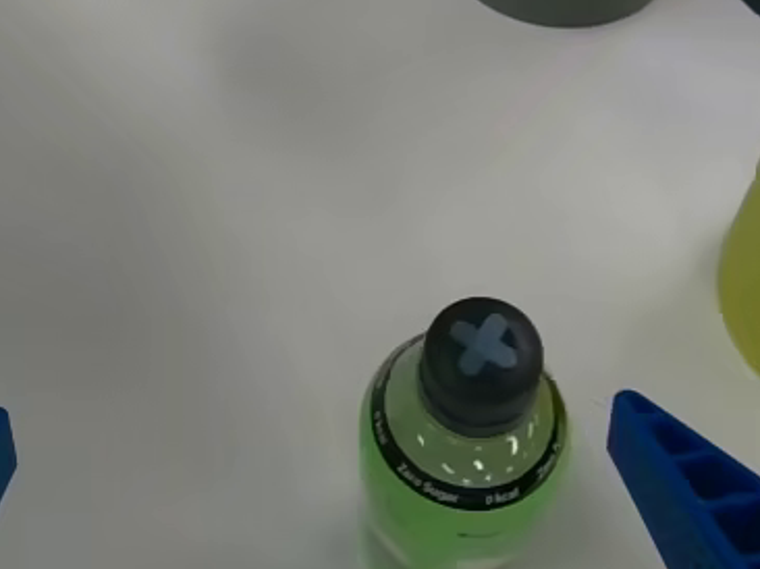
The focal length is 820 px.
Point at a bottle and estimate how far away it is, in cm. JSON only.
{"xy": [464, 472], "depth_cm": 21.9}
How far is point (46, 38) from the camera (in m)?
0.579
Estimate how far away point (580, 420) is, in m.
0.398
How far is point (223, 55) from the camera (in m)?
0.562
